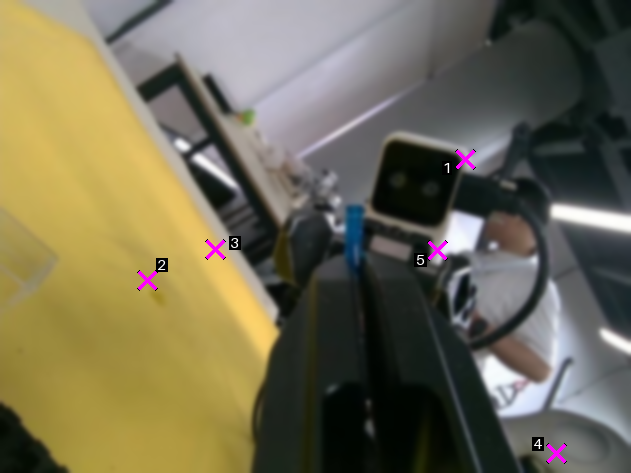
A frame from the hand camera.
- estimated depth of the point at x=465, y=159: 0.203 m.
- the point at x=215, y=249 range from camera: 0.594 m.
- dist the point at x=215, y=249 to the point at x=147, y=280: 0.246 m.
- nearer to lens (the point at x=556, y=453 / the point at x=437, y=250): The point at x=437, y=250.
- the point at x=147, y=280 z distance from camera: 0.349 m.
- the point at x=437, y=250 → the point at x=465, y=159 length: 0.052 m.
